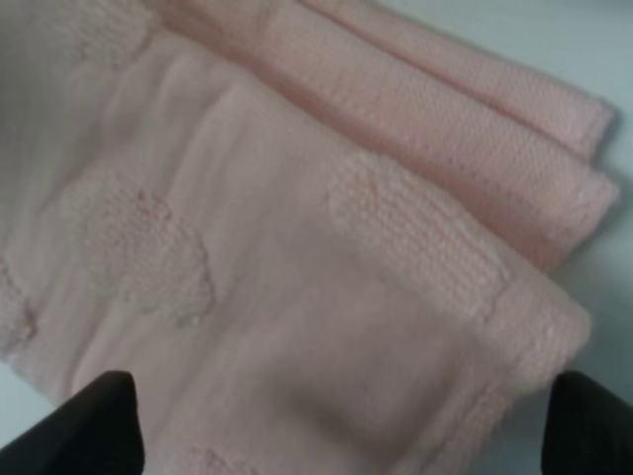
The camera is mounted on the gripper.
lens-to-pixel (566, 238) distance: 119 mm
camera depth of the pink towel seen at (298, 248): 126 mm
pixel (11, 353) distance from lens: 162 mm
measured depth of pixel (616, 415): 90 mm
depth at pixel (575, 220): 116 mm
